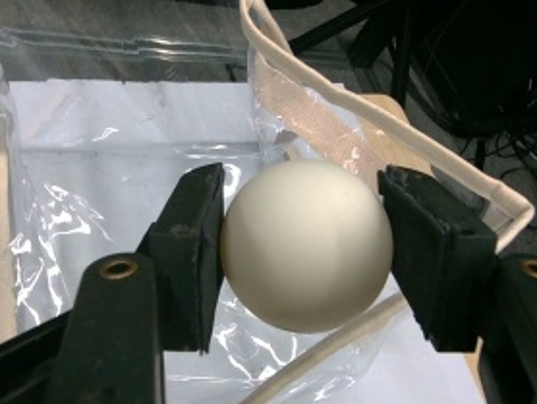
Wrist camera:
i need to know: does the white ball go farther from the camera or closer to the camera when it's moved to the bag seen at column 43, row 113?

Farther.

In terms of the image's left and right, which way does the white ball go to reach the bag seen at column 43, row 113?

Left.

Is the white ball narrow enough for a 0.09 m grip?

Yes.

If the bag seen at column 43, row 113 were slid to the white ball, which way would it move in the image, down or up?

Down.

